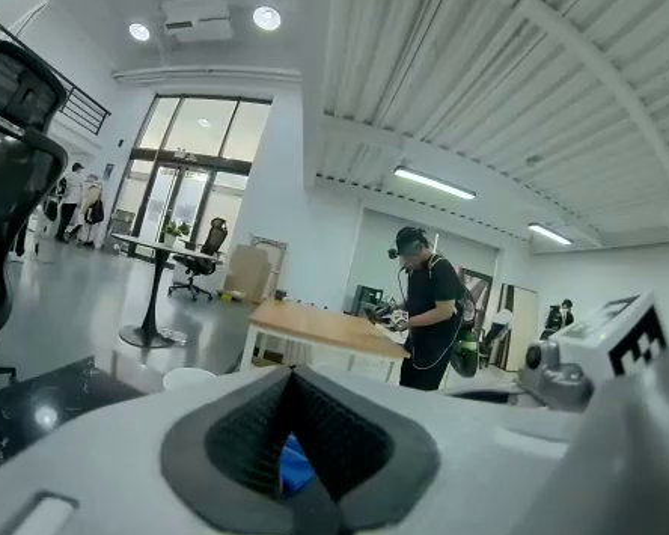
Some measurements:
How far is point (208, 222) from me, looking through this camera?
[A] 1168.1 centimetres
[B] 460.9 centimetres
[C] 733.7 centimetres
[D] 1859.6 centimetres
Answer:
B
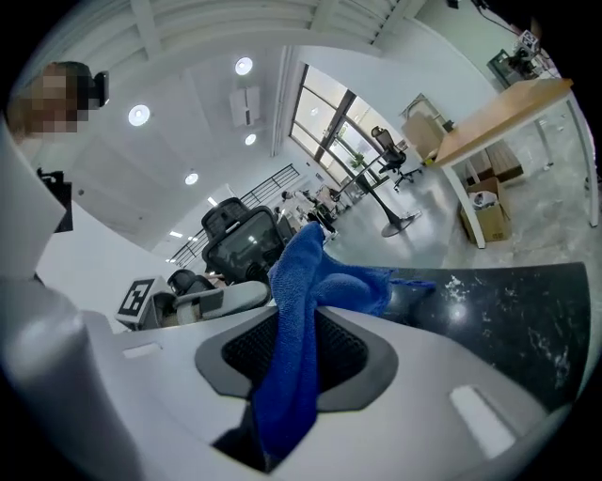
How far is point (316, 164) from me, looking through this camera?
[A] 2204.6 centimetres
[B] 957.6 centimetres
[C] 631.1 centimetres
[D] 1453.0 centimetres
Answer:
C
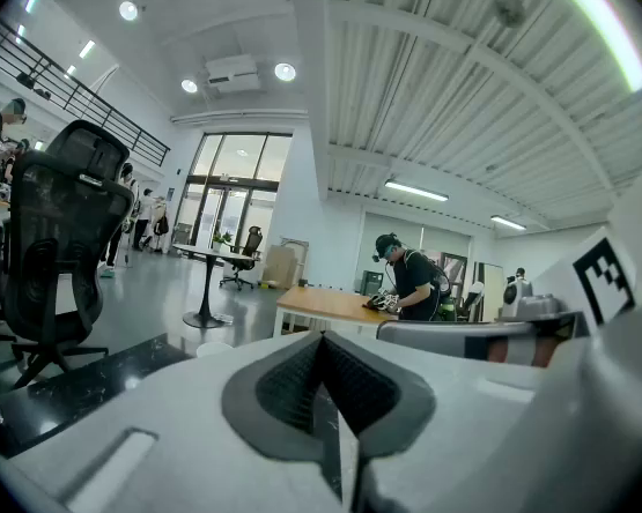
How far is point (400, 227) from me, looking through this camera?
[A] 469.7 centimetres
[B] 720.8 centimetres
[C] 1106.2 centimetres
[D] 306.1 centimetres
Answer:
A
